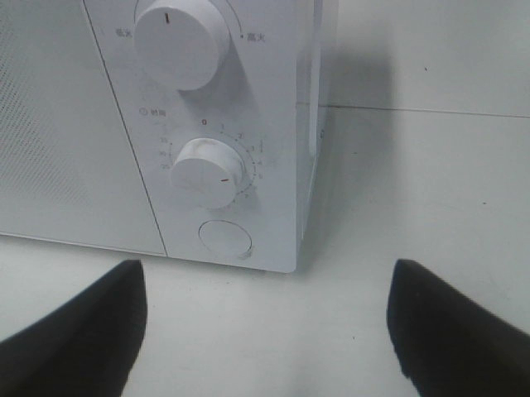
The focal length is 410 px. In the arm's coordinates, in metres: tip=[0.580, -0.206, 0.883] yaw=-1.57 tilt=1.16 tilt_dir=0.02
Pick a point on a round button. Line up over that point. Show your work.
Round button: pixel (225, 240)
Going straight down, the gripper lands: below the picture
Gap right in the picture ~ -0.027 m
Gap up in the picture ~ 0.104 m
Picture right, in the arm's axes = (cos(yaw), sin(yaw)) = (cos(-1.57), sin(-1.57)) = (0.001, -1.000)
Picture up, in the arm's axes = (-sin(yaw), cos(yaw)) = (1.000, 0.001)
Move = gap right * picture right + gap up * picture up = -0.027 * (0.001, -1.000) + 0.104 * (1.000, 0.001) = (0.104, 0.027) m
Target = tip + move = (0.580, -0.206) + (0.104, 0.027) = (0.684, -0.179) m
Length of the move = sqrt(0.104**2 + 0.027**2) = 0.107 m
Lined up to begin with (within 0.02 m)? 0.107 >= 0.02, so no
